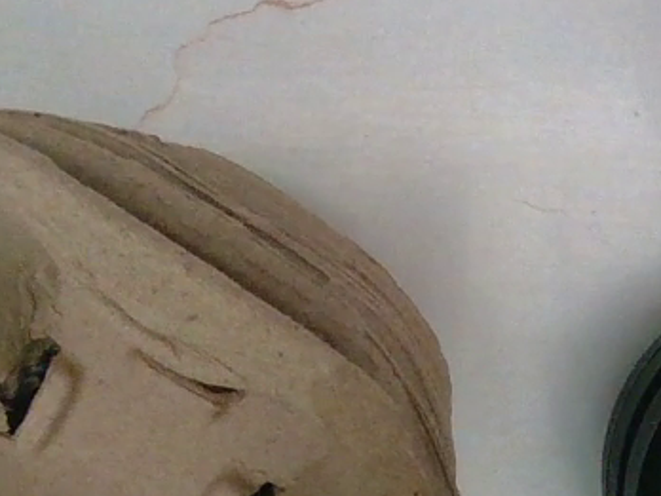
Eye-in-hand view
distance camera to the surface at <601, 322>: 18.1cm.
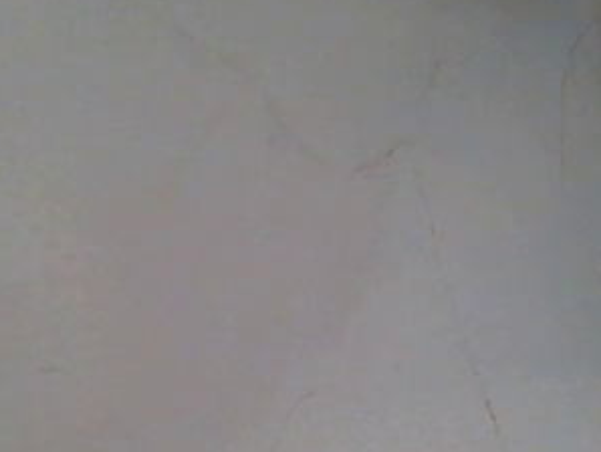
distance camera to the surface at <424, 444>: 27.2cm.
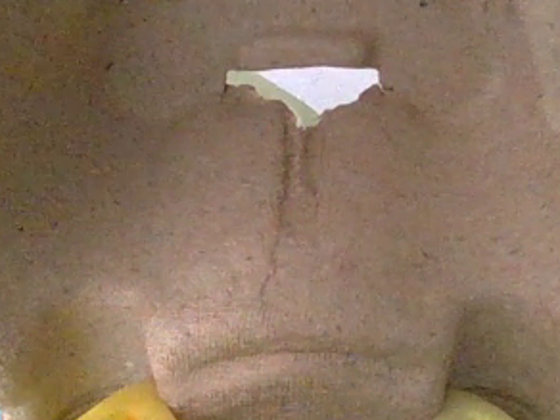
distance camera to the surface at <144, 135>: 9.5cm.
